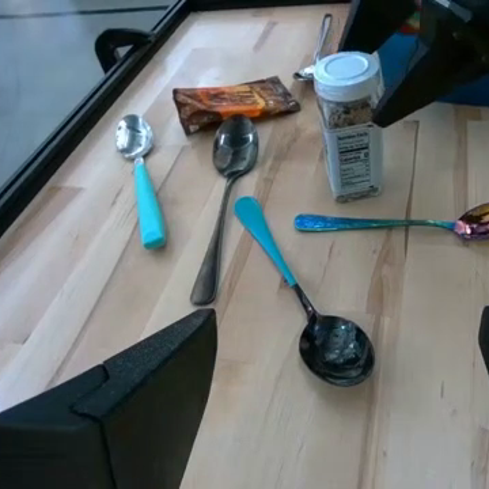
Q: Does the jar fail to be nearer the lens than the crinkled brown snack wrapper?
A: no
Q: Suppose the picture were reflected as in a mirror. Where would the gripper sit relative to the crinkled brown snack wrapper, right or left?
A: left
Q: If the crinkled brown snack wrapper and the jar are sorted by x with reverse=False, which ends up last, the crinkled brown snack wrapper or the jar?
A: the jar
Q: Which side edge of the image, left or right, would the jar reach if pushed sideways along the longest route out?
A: left
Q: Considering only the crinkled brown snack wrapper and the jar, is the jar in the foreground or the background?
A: the foreground
